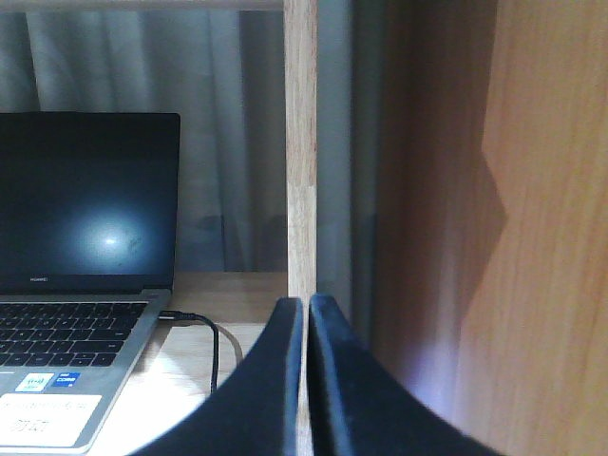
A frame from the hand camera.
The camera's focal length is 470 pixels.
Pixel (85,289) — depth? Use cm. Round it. 54 cm
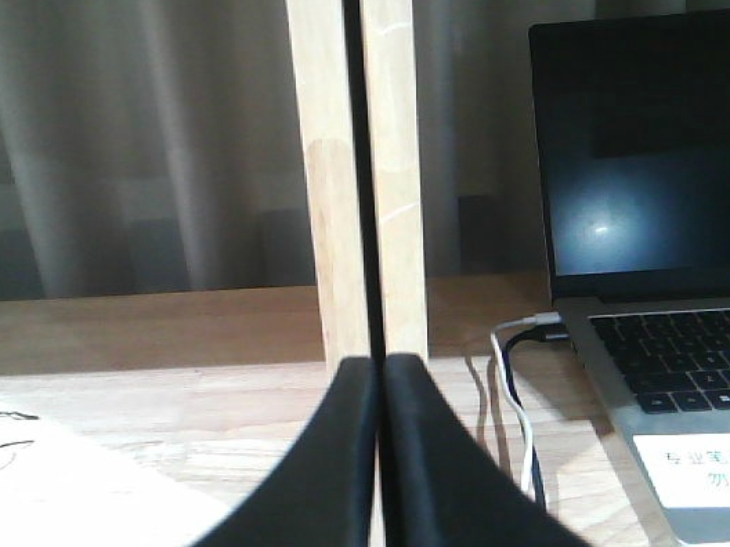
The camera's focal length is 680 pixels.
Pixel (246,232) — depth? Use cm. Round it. 66 cm
